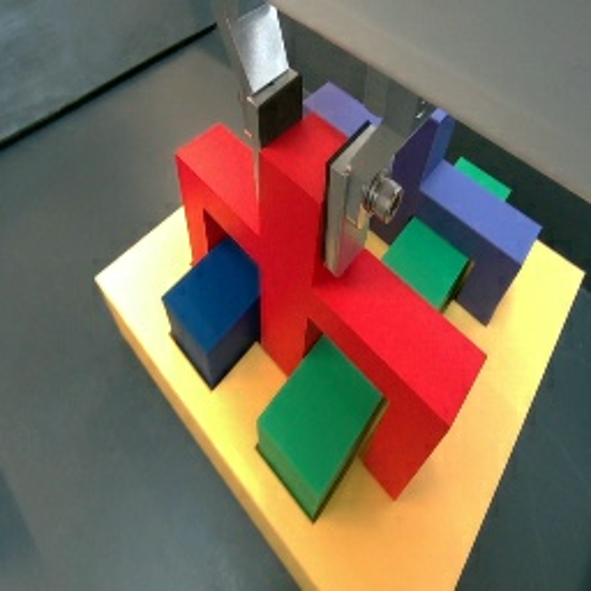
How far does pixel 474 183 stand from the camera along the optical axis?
21.5 centimetres

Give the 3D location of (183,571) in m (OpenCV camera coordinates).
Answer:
(-0.060, 0.118, 0.204)

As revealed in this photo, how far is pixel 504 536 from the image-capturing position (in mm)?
217

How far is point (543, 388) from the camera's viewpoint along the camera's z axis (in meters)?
0.263

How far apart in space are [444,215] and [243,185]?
4.62 inches

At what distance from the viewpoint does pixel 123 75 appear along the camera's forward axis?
42.2 cm

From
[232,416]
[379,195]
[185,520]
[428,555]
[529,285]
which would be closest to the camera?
[379,195]

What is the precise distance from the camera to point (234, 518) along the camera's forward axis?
217 millimetres

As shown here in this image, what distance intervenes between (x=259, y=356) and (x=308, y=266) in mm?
80

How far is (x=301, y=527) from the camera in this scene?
0.547 feet

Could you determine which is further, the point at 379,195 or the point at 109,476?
the point at 109,476

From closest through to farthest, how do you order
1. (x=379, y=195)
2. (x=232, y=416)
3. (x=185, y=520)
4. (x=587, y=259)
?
(x=379, y=195) → (x=232, y=416) → (x=185, y=520) → (x=587, y=259)

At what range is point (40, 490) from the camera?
0.220 metres

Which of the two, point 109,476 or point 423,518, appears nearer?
point 423,518

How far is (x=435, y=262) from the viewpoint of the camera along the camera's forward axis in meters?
0.206

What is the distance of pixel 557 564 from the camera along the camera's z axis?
212mm

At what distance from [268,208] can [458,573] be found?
14.7 cm

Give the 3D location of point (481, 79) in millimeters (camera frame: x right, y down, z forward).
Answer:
(33, -28, 61)

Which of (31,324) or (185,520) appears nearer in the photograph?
(185,520)

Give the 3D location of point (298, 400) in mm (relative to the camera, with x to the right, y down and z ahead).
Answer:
(5, 36, 165)

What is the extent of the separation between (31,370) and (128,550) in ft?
0.409

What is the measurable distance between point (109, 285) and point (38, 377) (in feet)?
0.284

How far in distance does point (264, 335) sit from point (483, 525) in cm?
16.2
